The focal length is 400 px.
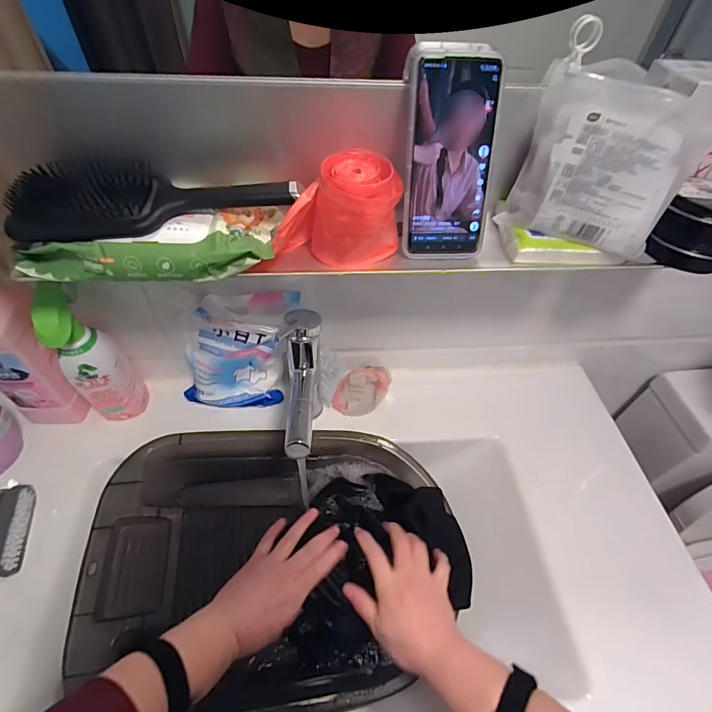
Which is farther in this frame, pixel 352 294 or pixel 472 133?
pixel 352 294

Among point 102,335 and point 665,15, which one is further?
point 665,15

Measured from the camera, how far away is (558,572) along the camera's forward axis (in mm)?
667

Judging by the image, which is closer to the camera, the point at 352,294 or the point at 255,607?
the point at 255,607

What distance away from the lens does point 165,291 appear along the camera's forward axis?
1.734 feet

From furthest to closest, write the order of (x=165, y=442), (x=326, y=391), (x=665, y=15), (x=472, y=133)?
(x=665, y=15) → (x=326, y=391) → (x=165, y=442) → (x=472, y=133)

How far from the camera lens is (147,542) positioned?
1.649 feet

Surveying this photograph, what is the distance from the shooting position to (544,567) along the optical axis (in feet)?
1.659

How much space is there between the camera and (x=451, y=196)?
0.378 meters

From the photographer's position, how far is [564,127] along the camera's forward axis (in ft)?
1.199

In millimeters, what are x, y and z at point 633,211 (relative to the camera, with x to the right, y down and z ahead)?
(261, -136, 373)

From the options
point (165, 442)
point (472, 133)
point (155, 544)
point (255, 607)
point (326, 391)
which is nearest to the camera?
point (472, 133)

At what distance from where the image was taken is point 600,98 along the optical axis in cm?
35.3

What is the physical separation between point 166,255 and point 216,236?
1.80 inches

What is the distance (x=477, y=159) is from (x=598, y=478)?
0.560 m

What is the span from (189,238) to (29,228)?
14.4cm

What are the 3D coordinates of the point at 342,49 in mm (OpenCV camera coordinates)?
(-28, -611, 790)

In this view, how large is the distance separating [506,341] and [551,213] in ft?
1.095

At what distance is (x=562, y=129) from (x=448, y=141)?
109 mm

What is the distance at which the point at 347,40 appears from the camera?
78.1cm

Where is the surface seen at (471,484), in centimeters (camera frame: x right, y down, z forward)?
(17.9, 20.0, 61.6)

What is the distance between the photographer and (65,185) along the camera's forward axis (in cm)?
37.8

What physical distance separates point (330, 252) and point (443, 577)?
1.268 ft
